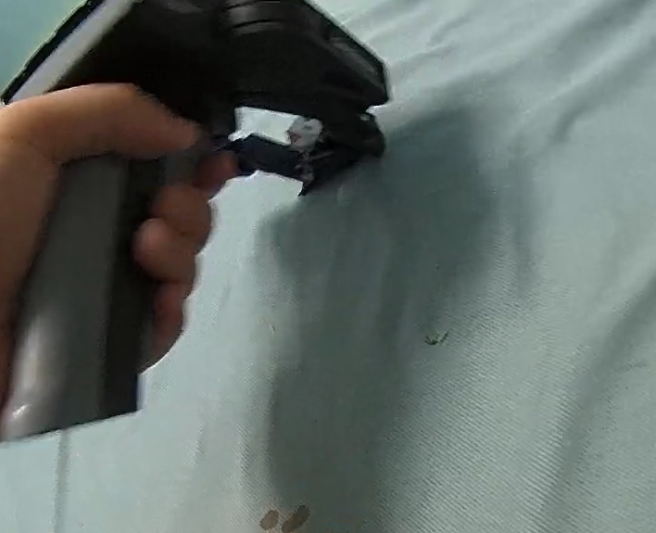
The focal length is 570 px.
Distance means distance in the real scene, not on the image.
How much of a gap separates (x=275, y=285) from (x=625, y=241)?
0.171m

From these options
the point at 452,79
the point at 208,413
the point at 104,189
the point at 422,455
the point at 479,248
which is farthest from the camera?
the point at 452,79

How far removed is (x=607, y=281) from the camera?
19.7cm

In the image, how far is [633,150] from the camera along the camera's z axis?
0.740 ft

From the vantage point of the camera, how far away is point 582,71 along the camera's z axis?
0.271 metres

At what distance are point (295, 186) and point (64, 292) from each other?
0.199 m

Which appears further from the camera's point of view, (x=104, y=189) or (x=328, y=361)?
(x=328, y=361)

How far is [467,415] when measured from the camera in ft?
0.651

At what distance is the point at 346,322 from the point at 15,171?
160 mm

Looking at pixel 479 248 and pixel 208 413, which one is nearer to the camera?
pixel 479 248

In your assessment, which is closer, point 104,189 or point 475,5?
point 104,189

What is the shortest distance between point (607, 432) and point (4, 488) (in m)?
0.422

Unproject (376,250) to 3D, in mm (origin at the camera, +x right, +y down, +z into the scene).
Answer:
(23, -7, 270)

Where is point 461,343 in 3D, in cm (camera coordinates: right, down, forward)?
(5.2, 3.0, 21.7)

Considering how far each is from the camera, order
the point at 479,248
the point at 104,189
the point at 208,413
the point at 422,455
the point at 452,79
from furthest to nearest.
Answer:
the point at 452,79
the point at 208,413
the point at 479,248
the point at 422,455
the point at 104,189

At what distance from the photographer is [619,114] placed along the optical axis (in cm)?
24.2

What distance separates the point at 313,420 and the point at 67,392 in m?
0.121

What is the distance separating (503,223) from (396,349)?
0.235ft

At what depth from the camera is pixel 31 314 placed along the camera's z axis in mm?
144

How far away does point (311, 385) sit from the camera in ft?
0.811

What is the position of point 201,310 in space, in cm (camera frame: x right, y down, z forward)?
(-7.3, 2.3, 32.2)

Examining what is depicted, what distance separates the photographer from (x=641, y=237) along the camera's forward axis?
200 millimetres

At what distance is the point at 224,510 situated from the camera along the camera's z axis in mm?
238
